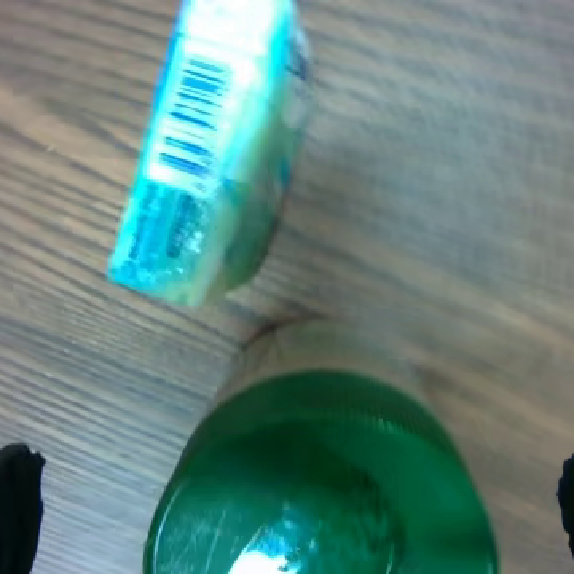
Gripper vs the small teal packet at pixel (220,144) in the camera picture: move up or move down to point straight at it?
Up.
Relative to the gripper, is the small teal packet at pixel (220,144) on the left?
Yes.
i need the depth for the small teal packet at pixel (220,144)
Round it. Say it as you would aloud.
Eleven centimetres.
